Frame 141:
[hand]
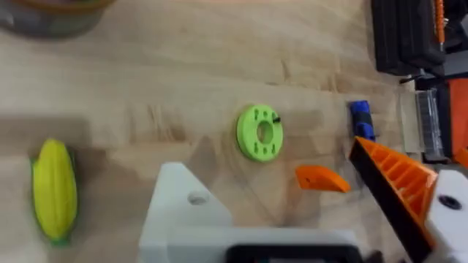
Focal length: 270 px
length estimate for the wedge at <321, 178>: 8.6 centimetres.
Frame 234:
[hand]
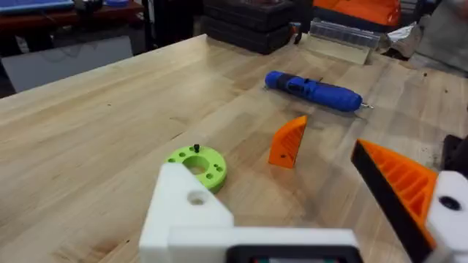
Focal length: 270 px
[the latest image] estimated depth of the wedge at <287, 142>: 38.6 centimetres.
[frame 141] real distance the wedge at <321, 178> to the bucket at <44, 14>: 42.5 centimetres.
